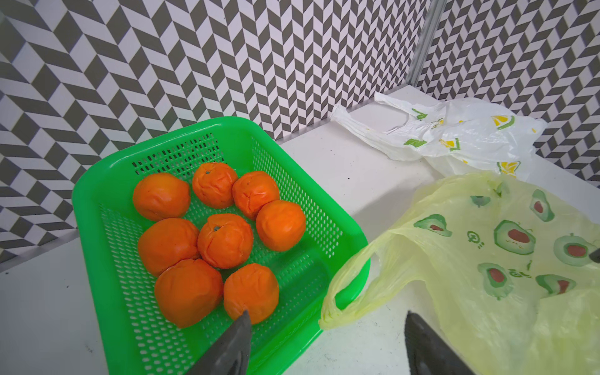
Prompt: A puck slides from the yellow-green bag at 497,245 horizontally toward the right border of the image. Will it go over the image's central vertical line?
Response: No.

Prompt: When packing items in order from the camera's right side to its left side, would the gripper be packed after the orange at 251,292?
Response: No.

